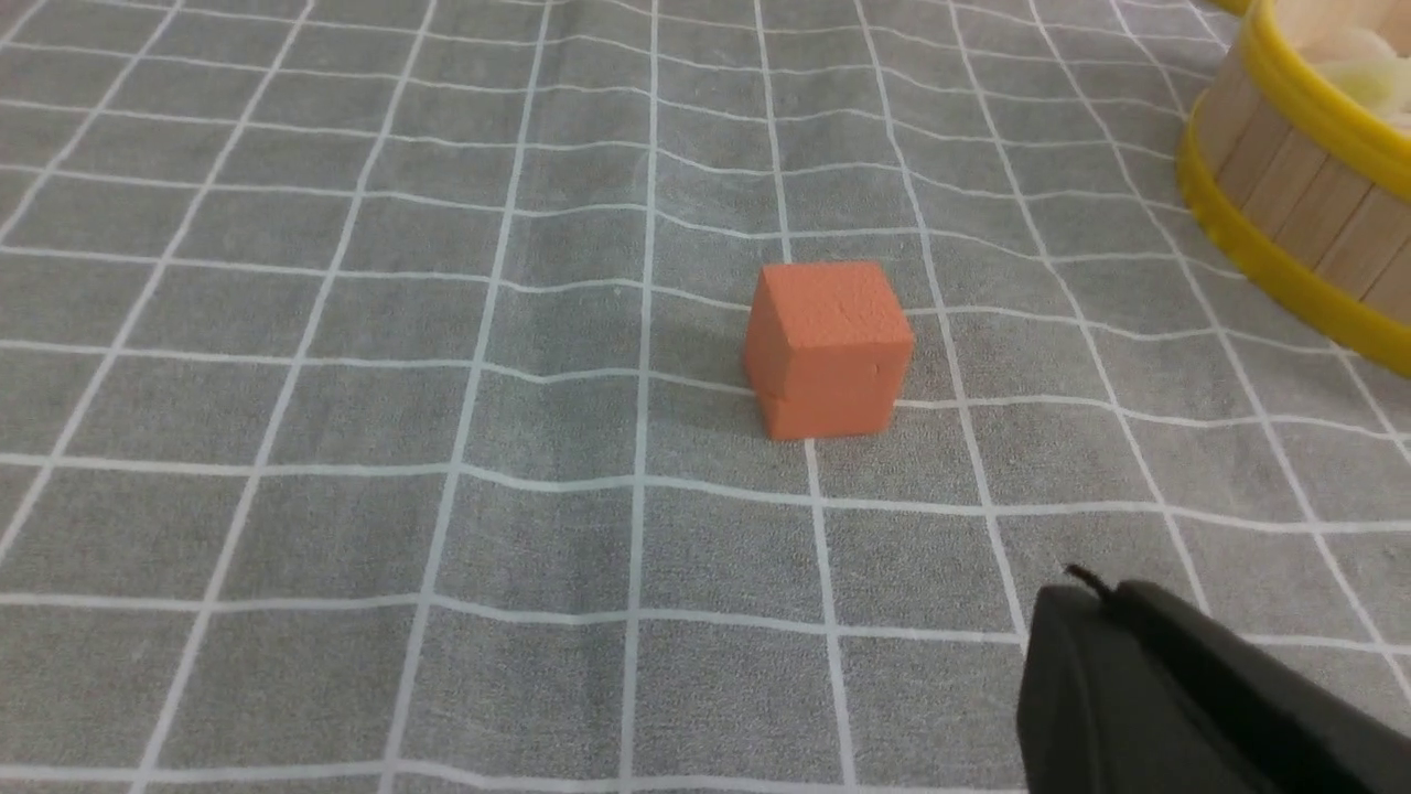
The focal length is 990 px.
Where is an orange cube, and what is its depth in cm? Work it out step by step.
Position in the image: (829, 349)
Edge pixels: (824, 262), (832, 437)
Size in pixels = √((832 - 824)² + (437 - 262)²) = 175 px
Actual size ≈ 4.9 cm
Distance from the camera = focal length × actual size / size in pixels = 990 × 4.9 / 175 = 27.7 cm
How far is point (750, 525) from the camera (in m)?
0.257
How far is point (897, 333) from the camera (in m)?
0.264
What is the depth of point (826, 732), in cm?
21.9
